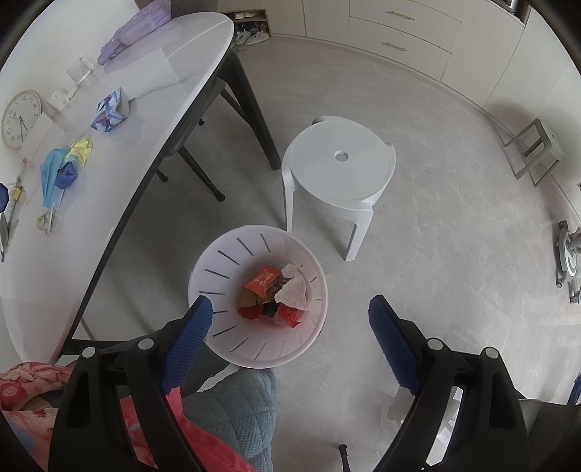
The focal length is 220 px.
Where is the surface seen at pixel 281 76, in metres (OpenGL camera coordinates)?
(-0.054, 1.127, -1.245)

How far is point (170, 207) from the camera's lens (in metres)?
1.038

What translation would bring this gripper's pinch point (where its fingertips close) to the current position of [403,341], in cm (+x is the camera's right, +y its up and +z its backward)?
(4.3, -0.3, 5.6)

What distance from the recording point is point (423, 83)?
112.1 centimetres

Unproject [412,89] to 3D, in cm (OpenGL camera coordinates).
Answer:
(84.3, 102.8, -110.9)

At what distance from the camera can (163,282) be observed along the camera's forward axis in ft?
3.069

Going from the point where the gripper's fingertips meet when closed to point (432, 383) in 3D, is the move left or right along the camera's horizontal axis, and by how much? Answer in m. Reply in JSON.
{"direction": "right", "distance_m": 0.044}

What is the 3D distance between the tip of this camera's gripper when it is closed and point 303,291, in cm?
37.0

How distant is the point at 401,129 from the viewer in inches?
40.36

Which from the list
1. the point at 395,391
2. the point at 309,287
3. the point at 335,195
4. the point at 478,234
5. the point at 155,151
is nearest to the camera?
the point at 155,151

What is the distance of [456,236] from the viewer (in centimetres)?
84.0

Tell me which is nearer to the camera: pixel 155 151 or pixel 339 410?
pixel 155 151

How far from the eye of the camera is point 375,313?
0.333ft

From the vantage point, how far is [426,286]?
80.5 cm

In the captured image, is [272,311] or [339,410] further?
[339,410]

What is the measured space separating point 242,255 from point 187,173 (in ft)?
2.774

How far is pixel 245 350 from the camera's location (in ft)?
1.275

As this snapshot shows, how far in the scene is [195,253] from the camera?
0.955 metres

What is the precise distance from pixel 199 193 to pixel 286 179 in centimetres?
66.9

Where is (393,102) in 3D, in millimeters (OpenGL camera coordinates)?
(640, 847, -1087)

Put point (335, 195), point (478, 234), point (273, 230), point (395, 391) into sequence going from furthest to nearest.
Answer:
point (478, 234) → point (395, 391) → point (335, 195) → point (273, 230)

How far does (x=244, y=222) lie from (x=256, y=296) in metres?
0.513

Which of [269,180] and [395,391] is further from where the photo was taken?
[269,180]

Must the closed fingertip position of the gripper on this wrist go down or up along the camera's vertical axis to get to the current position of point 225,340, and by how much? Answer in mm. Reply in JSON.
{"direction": "down", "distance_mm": 158}

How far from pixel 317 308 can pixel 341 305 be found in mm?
487

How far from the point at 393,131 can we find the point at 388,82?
20.04 inches

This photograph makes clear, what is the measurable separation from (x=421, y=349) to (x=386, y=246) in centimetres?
87.8
